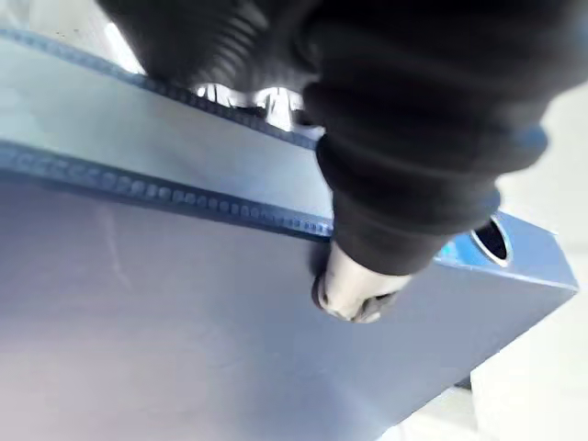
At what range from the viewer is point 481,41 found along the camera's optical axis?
0.04m

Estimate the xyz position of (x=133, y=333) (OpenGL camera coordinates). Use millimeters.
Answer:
(-56, -35, -93)

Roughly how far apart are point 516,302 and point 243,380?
0.481 feet

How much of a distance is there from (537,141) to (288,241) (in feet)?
0.17

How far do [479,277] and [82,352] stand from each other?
5.85 inches

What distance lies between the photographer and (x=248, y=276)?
8.0 centimetres

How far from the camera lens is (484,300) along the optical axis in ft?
0.42

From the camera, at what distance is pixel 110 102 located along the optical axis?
0.06 m

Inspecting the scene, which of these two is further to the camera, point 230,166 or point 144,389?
point 144,389

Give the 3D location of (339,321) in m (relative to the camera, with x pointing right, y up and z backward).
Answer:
(0.018, -0.045, -0.133)

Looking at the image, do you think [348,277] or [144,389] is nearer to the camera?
[348,277]

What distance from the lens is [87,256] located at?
6.3 cm

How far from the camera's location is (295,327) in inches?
4.96

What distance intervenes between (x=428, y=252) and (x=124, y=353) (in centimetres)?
11.0

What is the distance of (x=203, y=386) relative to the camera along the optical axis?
145 millimetres

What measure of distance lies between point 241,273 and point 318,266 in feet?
0.08

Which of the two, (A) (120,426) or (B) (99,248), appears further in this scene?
(A) (120,426)

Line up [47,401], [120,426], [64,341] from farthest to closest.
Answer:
1. [120,426]
2. [47,401]
3. [64,341]

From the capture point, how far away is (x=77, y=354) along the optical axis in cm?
9.3

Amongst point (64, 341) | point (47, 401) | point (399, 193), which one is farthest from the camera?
point (47, 401)

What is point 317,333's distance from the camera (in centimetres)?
13.5

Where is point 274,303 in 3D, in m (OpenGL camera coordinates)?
(-0.010, -0.028, -0.102)
